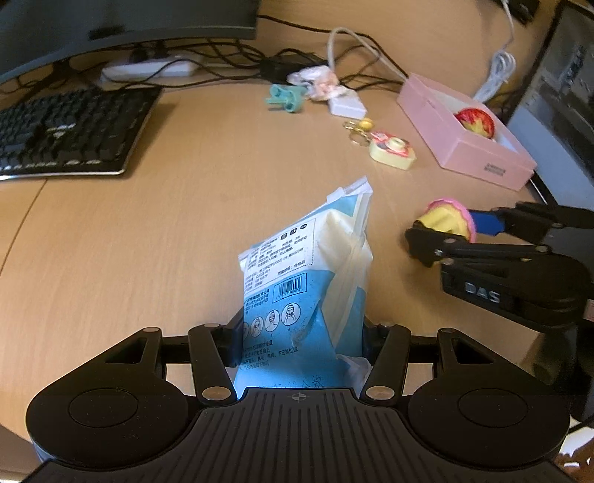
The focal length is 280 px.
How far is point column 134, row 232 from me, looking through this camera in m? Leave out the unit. 0.193
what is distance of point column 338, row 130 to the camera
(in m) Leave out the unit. 0.334
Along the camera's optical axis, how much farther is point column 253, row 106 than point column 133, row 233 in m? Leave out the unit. 0.141
